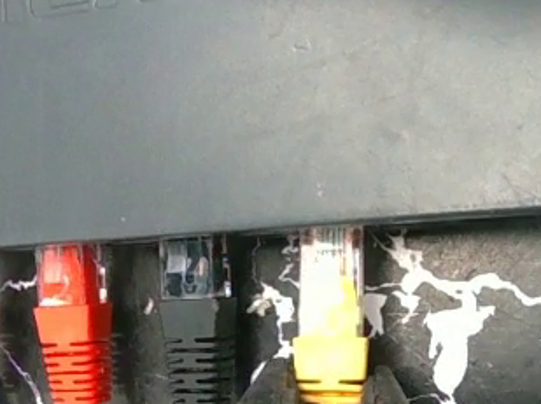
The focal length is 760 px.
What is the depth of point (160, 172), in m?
0.14
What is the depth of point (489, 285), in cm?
14.6
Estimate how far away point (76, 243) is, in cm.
14.4
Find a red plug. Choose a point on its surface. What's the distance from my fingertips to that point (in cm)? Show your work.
Where the fingertips would meet: at (331, 381), depth ~ 14.9 cm
Red plug: at (70, 310), depth ~ 15.0 cm
Ahead = object depth - fingertip depth = 15.0 - 14.9 = 0.1 cm
Right of the fingertips ~ -5.2 cm
Down from the fingertips ~ -1.4 cm
Total distance = sqrt(ahead**2 + right**2 + down**2) = sqrt(0.1**2 + (-5.2)**2 + (-1.4)**2) = 5.4 cm
